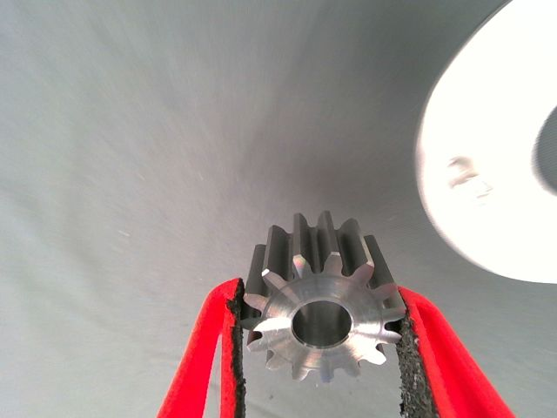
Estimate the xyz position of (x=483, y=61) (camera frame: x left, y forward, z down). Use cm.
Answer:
(-7.7, 13.0, -5.9)

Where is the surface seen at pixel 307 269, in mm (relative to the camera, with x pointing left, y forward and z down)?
(-6, 81, 14)

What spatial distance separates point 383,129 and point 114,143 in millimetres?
132

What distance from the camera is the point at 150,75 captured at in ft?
0.507

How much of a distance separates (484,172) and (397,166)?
0.120 ft

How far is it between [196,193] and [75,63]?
8.2 centimetres

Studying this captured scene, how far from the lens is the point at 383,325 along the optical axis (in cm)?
8.3

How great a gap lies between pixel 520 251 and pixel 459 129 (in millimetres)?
69

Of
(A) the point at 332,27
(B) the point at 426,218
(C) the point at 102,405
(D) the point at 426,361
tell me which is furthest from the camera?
(C) the point at 102,405

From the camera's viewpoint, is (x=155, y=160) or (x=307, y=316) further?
(x=155, y=160)

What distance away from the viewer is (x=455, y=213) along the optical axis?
0.512ft

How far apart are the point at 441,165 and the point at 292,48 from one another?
0.268ft

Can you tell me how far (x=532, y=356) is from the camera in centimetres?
18.8

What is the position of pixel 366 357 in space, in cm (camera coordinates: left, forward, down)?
(-2.1, 8.5, 3.7)

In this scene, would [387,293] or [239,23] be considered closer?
[387,293]

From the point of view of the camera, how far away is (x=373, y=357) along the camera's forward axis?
86mm

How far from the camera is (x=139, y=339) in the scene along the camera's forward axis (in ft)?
0.732

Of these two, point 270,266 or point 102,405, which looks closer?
point 270,266

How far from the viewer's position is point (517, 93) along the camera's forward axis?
5.22 inches

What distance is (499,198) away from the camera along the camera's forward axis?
0.493 ft

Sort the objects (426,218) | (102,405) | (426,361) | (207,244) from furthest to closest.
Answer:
1. (102,405)
2. (207,244)
3. (426,218)
4. (426,361)

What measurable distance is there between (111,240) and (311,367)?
0.503 feet

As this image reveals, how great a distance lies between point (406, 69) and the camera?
0.140m
